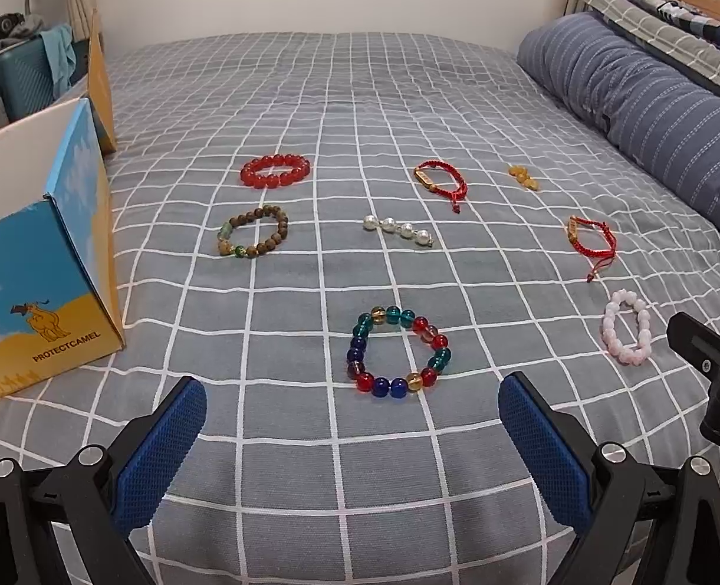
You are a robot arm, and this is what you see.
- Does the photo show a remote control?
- nope
